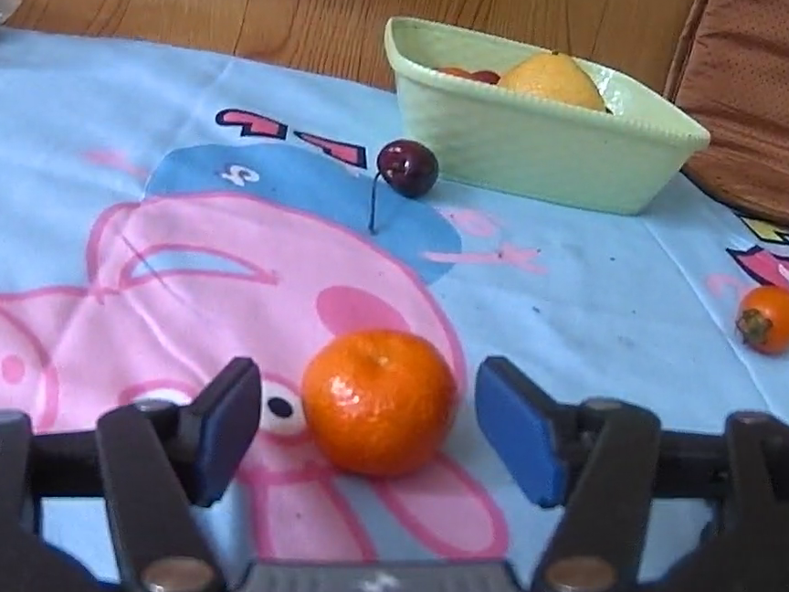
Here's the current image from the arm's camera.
Suppose the image is a map with north at the top. Is the mandarin at (378, 402) north of the cherry at (408, 167)? Answer: no
Does the pale green bowl at (536, 153) appear somewhere other than left of the photo's centre? Answer: yes
